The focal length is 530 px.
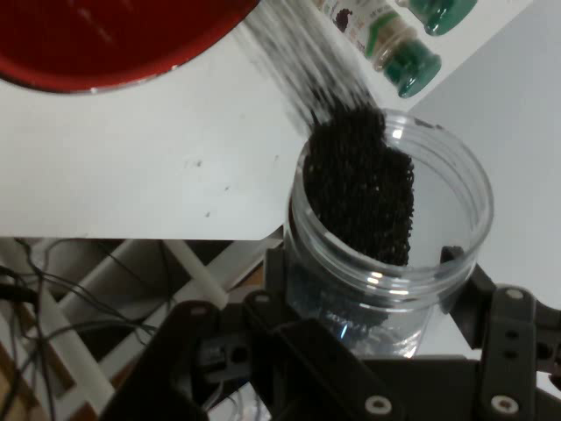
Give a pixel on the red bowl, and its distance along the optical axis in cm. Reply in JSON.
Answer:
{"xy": [104, 44], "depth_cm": 22.8}

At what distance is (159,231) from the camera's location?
0.560 metres

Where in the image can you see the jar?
[386,219]

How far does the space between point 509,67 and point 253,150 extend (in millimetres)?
518

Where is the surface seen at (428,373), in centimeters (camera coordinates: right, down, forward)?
(3.1, 3.5, 11.4)

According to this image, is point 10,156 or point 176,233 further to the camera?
point 176,233

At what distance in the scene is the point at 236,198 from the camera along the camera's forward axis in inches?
24.85

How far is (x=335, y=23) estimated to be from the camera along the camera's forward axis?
0.386m

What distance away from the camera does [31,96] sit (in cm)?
29.2

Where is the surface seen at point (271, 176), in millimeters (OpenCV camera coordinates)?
(-12, -41, 653)

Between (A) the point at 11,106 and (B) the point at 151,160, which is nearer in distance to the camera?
(A) the point at 11,106

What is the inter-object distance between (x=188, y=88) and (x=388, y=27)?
5.72 inches

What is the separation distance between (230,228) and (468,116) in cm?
46.2

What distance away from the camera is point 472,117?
0.892m

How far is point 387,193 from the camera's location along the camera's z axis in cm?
18.9

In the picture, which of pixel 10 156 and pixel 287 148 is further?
pixel 287 148

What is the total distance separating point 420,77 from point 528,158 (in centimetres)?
58.1

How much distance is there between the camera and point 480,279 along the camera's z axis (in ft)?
0.539

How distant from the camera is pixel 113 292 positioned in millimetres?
1392
